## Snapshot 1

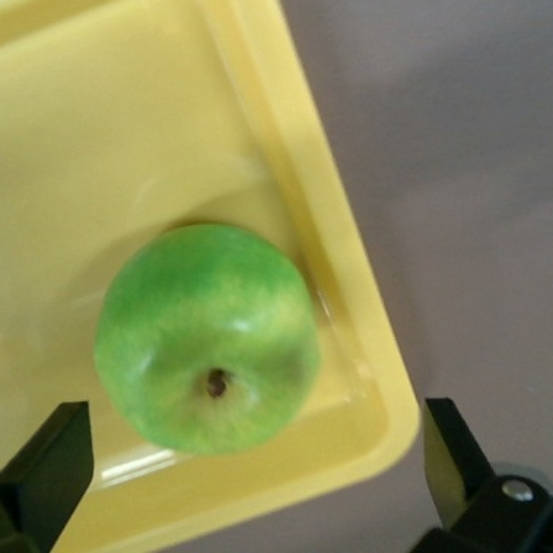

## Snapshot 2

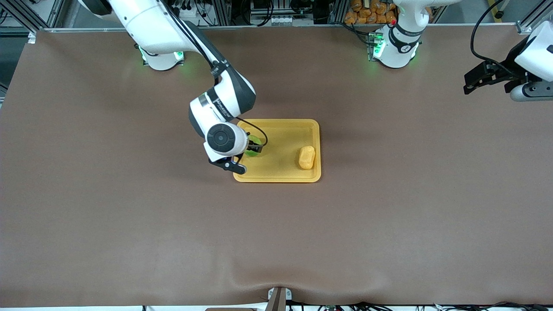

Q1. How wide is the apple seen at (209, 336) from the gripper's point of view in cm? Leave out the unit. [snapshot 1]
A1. 7.7

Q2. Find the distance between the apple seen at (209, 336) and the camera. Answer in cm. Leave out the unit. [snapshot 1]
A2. 17.9

